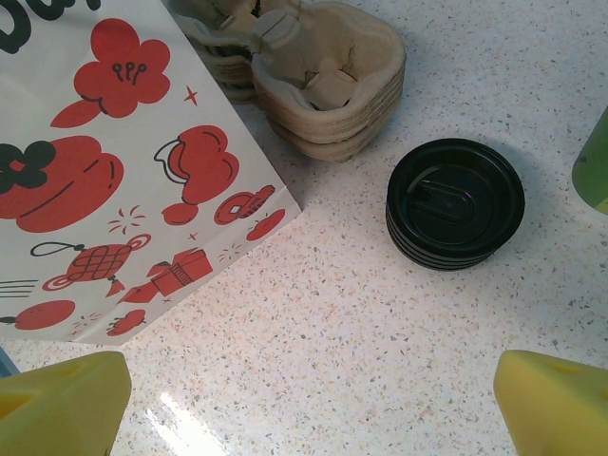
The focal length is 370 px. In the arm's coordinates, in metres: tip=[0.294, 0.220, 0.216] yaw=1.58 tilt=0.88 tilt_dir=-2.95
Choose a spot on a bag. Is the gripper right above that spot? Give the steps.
Bag: pixel (138, 185)
Spot straight below the gripper: (372, 383)
Gap right in the picture ≈ -0.103 m
Gap up in the picture ≈ 0.095 m
Picture right, in the arm's axes = (cos(yaw), sin(yaw)) = (cos(1.58), sin(1.58)) = (-0.009, 1.000)
Picture up, in the arm's axes = (-sin(yaw), cos(yaw)) = (-1.000, -0.009)
Move = gap right * picture right + gap up * picture up = -0.103 * (-0.009, 1.000) + 0.095 * (-1.000, -0.009) = (-0.094, -0.104) m
Target = tip + move = (0.294, 0.220) + (-0.094, -0.104) = (0.200, 0.116) m
Length of the move = sqrt((-0.094)^2 + (-0.104)^2) = 0.140 m
Lined up (within 0.02 m)? 0.140 >= 0.02, so no
